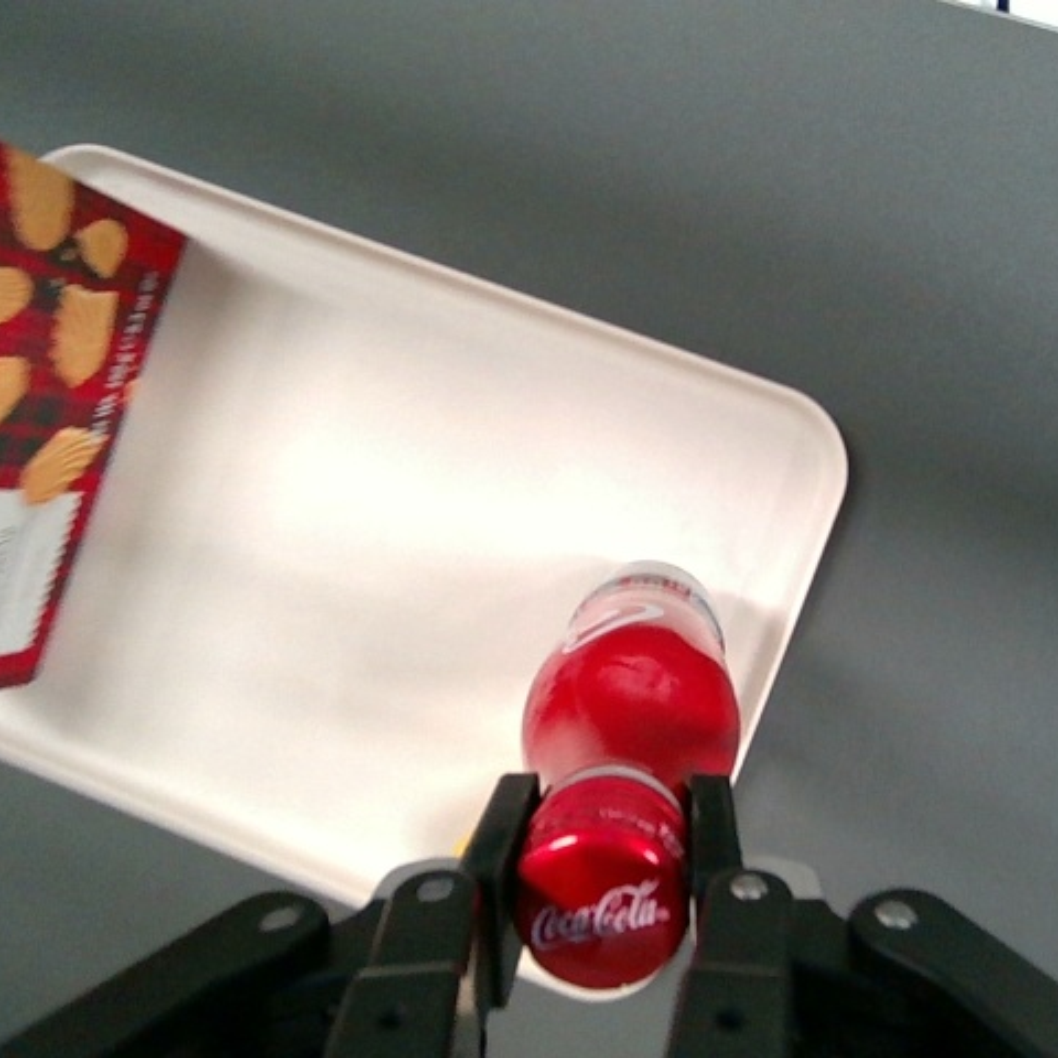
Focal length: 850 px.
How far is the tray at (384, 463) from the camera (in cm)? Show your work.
Real size ≈ 27.4 cm
Edges: (256, 864), (464, 276)
Apparent size = √((464 − 256)² + (864 − 276)²) = 624 px
Distance = focal length × real size ÷ apparent size = 850 × 27.4 ÷ 624 = 37.3 cm
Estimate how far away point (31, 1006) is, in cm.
38.3
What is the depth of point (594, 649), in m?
0.185
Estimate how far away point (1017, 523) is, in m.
0.348
